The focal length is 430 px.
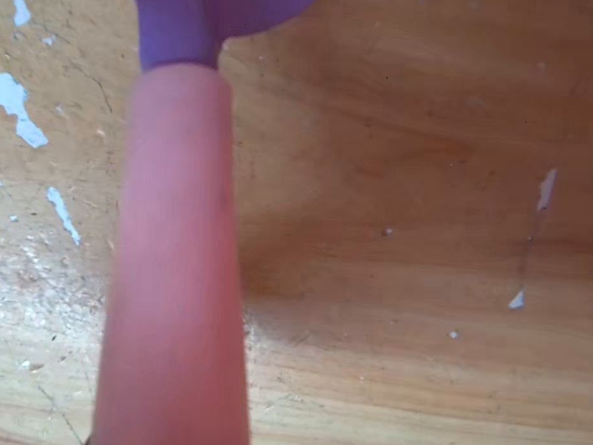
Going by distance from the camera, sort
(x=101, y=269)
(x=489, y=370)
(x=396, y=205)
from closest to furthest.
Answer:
(x=101, y=269) < (x=396, y=205) < (x=489, y=370)

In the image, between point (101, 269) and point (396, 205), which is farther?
point (396, 205)

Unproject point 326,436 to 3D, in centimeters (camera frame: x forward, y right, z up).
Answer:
(16.2, 0.8, -6.9)

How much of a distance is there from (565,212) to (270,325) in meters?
0.096

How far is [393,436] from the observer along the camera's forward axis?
168 millimetres

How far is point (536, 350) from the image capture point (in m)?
0.173

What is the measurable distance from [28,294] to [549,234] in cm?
16.7

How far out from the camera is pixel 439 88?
146 millimetres

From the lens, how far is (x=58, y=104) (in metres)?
0.116

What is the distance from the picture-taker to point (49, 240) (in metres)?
0.124

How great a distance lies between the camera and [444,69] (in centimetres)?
14.5

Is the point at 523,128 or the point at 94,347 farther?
the point at 523,128

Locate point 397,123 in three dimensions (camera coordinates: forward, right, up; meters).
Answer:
(0.145, 0.028, 0.028)

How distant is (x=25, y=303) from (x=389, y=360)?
0.404ft

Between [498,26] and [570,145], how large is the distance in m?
0.041

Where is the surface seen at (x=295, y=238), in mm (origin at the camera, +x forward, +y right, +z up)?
(144, -2, -5)

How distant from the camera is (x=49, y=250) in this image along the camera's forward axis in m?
0.124

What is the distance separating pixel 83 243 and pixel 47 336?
0.034 m

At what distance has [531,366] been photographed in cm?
17.4

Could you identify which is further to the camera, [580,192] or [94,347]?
[580,192]

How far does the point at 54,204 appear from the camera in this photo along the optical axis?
0.122m

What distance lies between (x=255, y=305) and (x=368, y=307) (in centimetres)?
3.7

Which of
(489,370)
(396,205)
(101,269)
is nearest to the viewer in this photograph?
(101,269)
